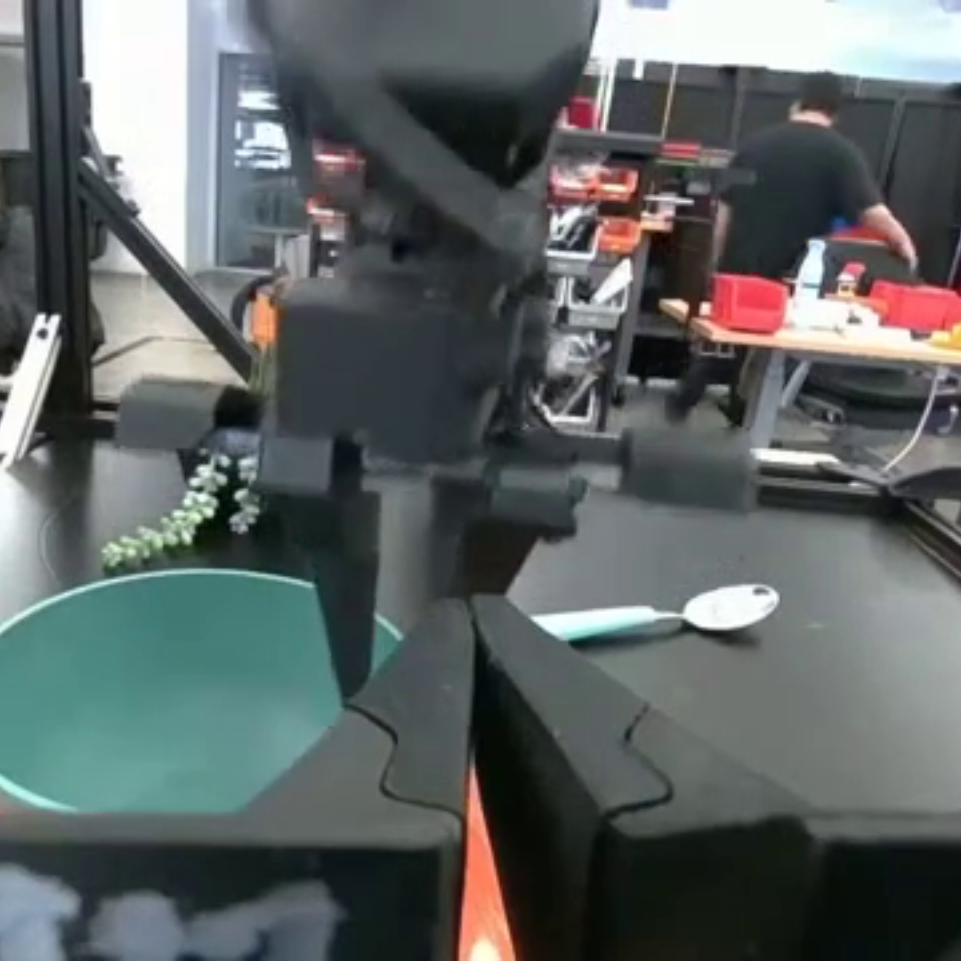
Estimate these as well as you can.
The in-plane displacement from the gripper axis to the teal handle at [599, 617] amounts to 4.5 in right and 7.5 in down.
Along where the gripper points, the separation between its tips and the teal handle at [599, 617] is 13.5 in.
